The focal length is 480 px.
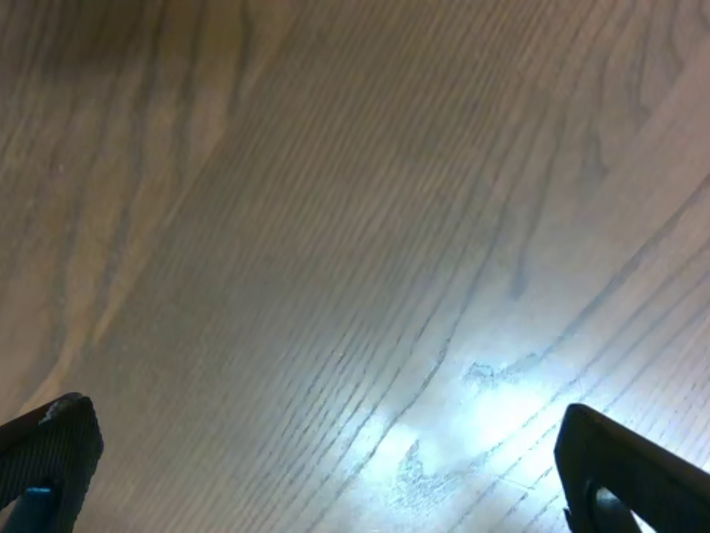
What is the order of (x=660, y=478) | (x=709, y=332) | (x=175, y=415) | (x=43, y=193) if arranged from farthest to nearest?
(x=709, y=332) → (x=175, y=415) → (x=43, y=193) → (x=660, y=478)

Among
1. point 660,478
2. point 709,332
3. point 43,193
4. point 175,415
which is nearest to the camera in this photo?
point 660,478

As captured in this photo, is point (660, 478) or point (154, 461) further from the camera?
point (154, 461)

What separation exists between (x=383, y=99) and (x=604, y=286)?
0.510 ft

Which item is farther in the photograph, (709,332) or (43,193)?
(709,332)

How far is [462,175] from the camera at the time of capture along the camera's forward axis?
0.25m

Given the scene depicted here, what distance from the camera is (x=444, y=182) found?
0.825 feet

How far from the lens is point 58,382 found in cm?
24.8

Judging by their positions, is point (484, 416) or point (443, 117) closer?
point (443, 117)

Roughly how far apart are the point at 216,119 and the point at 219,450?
179 mm

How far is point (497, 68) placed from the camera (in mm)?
245

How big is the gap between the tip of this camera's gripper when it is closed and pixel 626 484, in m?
0.05

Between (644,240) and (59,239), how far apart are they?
0.31m

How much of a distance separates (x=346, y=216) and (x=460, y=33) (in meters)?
0.11

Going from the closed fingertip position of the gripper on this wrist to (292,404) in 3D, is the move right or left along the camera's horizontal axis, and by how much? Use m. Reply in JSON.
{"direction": "left", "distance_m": 0.028}

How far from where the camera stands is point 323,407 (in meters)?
0.27

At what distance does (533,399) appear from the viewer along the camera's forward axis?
0.28m

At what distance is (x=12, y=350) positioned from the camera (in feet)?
0.80

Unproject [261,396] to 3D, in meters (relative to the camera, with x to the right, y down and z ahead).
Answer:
(-0.052, 0.071, 0.260)

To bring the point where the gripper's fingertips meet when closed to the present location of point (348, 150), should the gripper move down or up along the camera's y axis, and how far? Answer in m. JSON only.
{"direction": "up", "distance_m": 0.093}

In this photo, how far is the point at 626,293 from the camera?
27.1 cm

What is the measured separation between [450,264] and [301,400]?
0.360ft

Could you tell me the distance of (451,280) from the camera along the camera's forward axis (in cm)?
26.0

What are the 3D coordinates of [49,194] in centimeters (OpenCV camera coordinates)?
(-15.6, -3.7, 23.2)

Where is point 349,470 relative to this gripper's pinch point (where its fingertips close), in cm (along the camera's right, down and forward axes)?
(0.4, 8.1, 17.8)

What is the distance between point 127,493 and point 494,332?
0.737 feet

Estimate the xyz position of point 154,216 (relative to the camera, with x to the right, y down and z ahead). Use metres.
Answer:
(-0.103, -0.025, 0.239)
